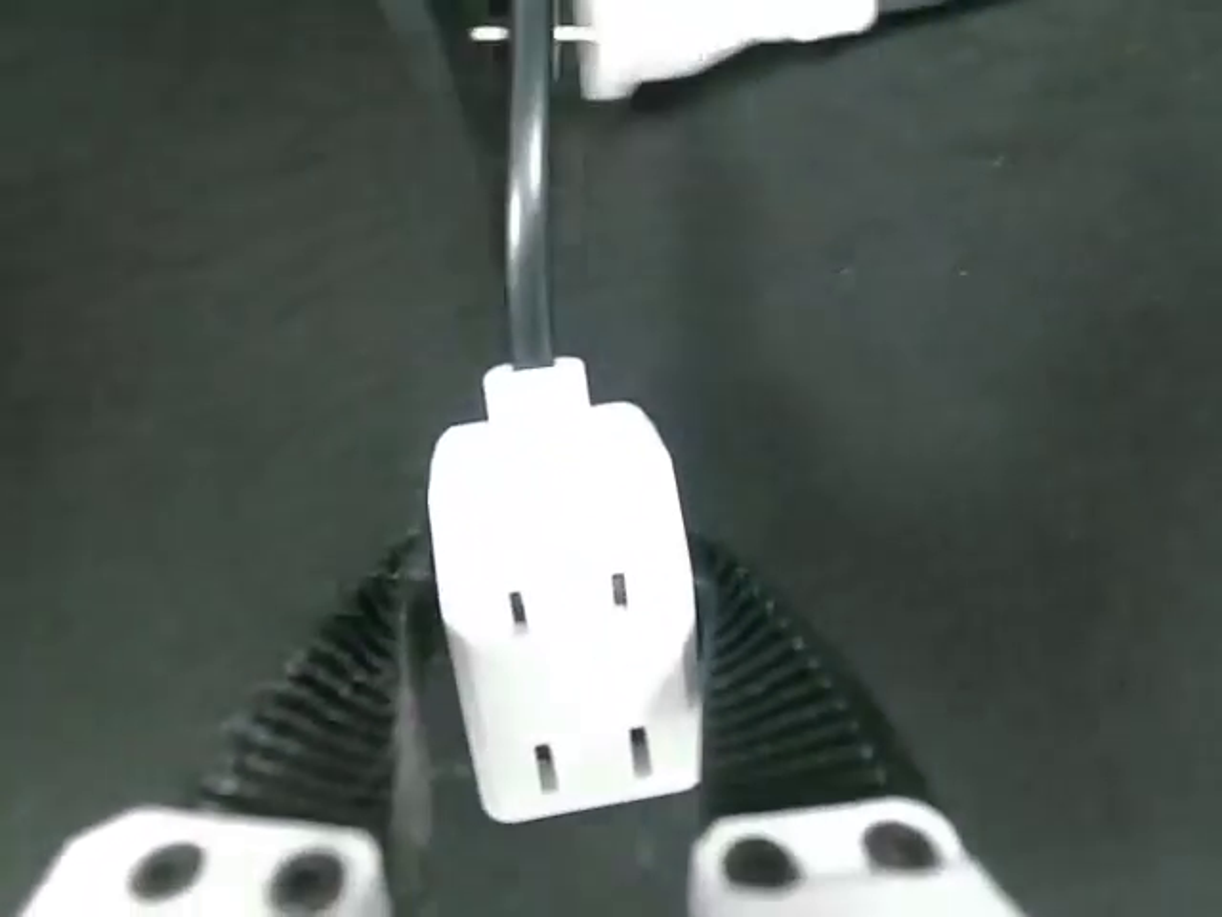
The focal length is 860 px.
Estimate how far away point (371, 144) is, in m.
0.140
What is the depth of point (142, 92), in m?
0.136
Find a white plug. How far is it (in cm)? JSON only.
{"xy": [562, 562], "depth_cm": 11.4}
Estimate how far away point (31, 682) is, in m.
0.187
